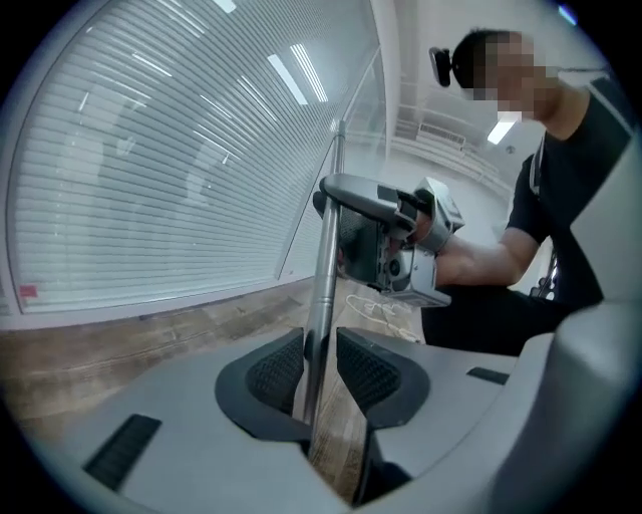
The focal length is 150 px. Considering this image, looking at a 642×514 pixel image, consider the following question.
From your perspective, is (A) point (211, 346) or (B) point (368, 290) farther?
(B) point (368, 290)

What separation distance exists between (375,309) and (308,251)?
2.290 ft

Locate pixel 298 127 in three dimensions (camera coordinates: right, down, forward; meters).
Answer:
(-0.100, -0.580, 0.561)

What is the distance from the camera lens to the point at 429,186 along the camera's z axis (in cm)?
14.4

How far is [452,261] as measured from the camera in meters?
0.14

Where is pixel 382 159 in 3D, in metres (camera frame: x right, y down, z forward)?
(1.102, -1.727, 2.312)

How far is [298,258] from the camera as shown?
1050mm

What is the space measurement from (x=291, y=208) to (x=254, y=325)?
604mm

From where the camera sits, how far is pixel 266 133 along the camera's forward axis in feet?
1.46

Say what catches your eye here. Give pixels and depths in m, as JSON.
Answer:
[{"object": "handle", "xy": [323, 291], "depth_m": 0.124}]

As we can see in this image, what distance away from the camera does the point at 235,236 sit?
0.54 metres

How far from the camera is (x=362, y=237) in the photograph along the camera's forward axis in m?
0.17

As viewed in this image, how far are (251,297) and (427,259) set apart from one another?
69.6cm

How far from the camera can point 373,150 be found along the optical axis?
1.66 m

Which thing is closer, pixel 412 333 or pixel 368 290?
pixel 412 333

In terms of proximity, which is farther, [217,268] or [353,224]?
[217,268]

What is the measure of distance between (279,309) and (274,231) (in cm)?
38.7

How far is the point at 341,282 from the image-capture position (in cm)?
157.1
